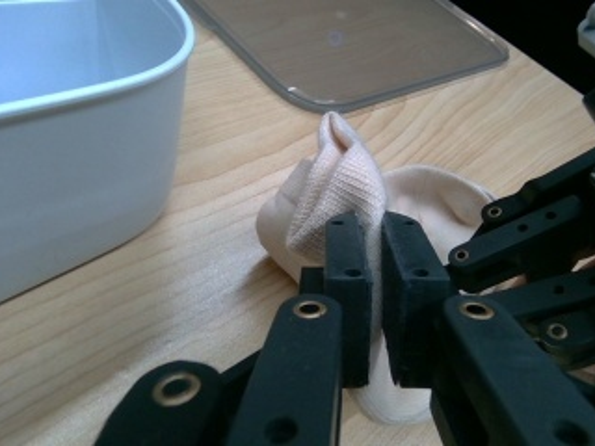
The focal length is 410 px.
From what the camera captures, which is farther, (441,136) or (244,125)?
(441,136)

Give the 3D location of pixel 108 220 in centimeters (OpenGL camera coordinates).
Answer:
(-6.4, 0.1, -14.2)

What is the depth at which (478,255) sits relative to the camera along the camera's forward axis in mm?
138

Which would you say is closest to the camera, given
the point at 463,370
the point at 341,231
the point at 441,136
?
the point at 463,370

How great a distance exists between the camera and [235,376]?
6.5 centimetres

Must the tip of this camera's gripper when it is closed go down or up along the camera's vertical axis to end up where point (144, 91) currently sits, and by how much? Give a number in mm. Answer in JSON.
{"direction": "up", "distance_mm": 42}

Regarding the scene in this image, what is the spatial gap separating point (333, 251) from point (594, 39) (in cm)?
9.2

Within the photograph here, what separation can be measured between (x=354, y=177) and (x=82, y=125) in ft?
0.228

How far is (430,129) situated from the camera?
0.281 metres

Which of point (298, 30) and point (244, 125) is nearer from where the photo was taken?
point (244, 125)

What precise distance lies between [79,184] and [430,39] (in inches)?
14.27

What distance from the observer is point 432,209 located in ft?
0.613

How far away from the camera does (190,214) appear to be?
0.181 metres

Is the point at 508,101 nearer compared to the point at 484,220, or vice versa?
the point at 484,220

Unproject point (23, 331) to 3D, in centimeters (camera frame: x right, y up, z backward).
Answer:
(-8.7, -3.5, -13.6)

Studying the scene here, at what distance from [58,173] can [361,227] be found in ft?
0.264

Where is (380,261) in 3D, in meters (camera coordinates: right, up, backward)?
(0.021, -0.010, -0.100)

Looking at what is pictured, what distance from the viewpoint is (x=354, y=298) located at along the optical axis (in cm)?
7.7

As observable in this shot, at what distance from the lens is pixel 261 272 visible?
172 millimetres

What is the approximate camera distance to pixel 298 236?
0.395 ft

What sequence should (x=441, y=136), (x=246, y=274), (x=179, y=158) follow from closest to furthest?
1. (x=246, y=274)
2. (x=179, y=158)
3. (x=441, y=136)

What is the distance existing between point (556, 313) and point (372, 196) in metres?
0.068

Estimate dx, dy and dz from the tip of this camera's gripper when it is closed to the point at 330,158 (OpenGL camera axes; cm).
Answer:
(-0.9, 2.7, -1.1)

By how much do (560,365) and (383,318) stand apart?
0.220ft

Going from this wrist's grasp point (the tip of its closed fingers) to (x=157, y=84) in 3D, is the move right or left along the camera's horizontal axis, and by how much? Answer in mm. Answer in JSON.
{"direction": "left", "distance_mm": 56}

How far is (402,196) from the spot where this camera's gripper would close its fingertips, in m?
0.085

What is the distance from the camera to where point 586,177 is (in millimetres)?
131
